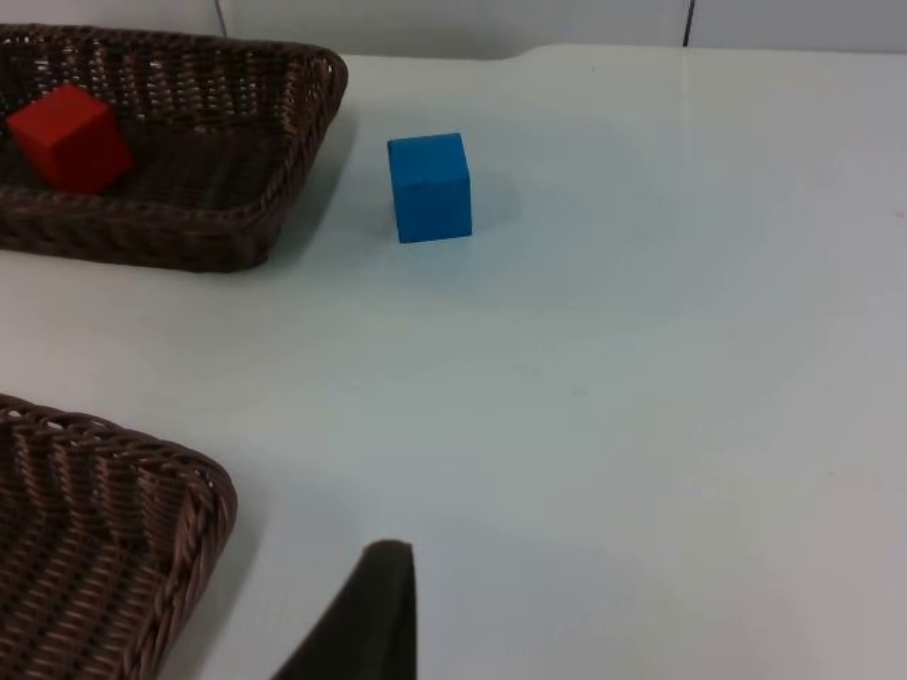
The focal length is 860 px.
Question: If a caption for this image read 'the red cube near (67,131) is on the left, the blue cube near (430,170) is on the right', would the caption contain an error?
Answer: No.

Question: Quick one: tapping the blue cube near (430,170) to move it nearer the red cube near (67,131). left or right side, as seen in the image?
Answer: Right.

